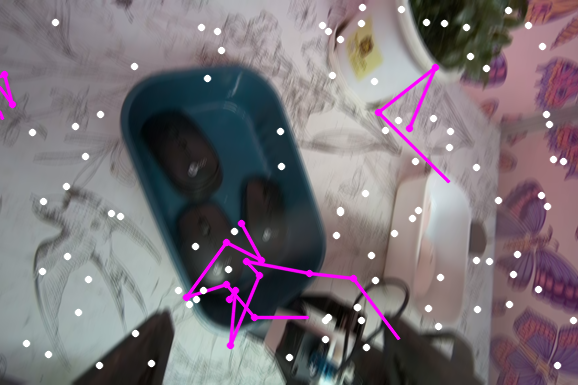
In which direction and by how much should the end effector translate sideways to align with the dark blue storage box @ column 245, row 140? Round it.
Roughly 4 cm to the left.
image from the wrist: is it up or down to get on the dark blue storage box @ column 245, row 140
Up from the camera's view.
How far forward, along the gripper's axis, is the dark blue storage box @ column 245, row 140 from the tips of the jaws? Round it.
The dark blue storage box @ column 245, row 140 is 25 cm ahead.
